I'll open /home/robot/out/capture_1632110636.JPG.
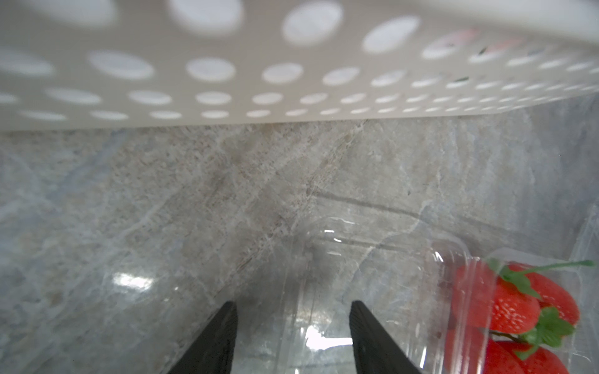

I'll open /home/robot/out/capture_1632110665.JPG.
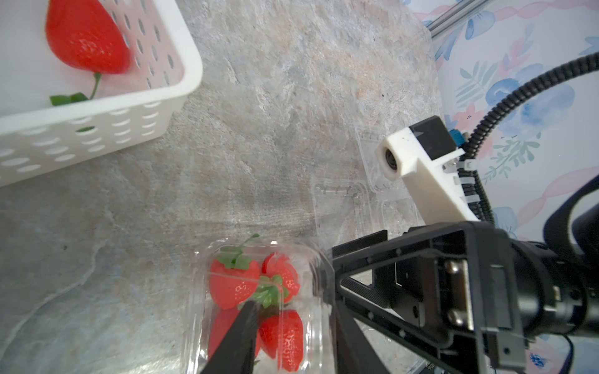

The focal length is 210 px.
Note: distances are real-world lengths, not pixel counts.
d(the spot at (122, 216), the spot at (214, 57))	16 cm
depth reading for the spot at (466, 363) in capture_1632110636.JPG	14 cm
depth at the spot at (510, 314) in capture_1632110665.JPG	10 cm
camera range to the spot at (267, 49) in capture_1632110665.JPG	25 cm
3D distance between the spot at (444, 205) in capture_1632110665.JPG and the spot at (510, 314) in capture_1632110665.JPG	7 cm
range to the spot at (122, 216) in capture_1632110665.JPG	15 cm
